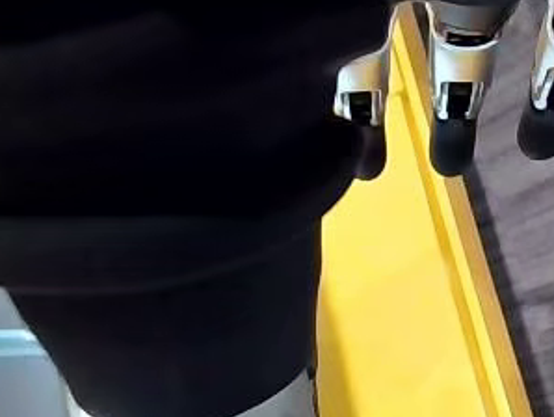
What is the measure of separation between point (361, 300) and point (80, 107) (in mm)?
479

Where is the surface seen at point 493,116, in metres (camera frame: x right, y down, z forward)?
(0.267, -0.114, 0.690)

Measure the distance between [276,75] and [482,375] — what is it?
42.8 centimetres

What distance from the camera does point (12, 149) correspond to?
0.051m

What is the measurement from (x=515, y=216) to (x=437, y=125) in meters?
0.511

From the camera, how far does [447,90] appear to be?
0.173 m

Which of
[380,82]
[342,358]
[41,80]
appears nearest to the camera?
[41,80]

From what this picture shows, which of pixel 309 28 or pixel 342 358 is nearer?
pixel 309 28

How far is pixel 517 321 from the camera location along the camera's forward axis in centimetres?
61.7

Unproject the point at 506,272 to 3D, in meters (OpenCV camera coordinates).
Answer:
(0.272, 0.073, 0.638)

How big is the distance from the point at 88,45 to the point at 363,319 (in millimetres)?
479

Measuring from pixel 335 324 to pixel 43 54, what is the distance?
49.7 centimetres

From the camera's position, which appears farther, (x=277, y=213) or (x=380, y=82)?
(x=380, y=82)

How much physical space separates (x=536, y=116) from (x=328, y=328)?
0.388 meters

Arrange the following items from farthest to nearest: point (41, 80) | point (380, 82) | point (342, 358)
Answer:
point (342, 358) → point (380, 82) → point (41, 80)

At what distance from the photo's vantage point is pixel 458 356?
1.436 ft

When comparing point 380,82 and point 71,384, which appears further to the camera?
point 380,82

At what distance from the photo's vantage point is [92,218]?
52 millimetres

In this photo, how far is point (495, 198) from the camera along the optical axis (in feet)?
2.187

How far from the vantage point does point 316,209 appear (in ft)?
0.201

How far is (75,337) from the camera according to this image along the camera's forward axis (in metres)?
0.055

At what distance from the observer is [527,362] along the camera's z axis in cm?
59.9

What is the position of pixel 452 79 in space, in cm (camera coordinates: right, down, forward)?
(5.2, -3.8, 16.9)
